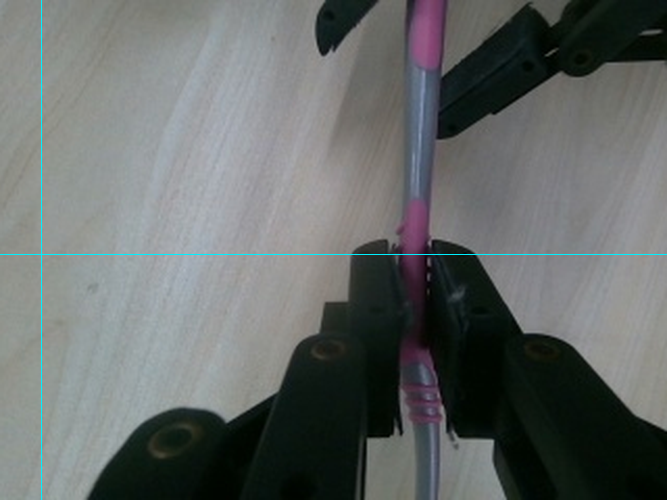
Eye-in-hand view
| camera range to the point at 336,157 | 16.9 cm |
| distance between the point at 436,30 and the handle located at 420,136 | 2.0 cm |
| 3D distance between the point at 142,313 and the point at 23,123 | 7.4 cm |
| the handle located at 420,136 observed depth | 8.8 cm |
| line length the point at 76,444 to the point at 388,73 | 17.1 cm |
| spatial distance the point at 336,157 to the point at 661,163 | 14.3 cm |
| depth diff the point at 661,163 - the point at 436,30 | 10.1 cm |
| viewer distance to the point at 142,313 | 15.9 cm |
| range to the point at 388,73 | 17.2 cm |
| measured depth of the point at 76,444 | 15.6 cm |
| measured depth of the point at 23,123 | 15.7 cm |
